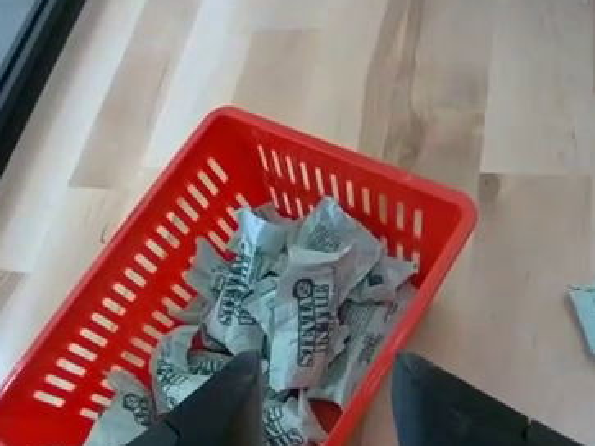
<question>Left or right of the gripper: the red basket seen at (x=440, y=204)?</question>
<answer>right</answer>
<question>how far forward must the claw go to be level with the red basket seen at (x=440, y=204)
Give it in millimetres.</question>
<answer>72 mm</answer>
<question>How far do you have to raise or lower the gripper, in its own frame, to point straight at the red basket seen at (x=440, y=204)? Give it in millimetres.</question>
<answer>21 mm up</answer>
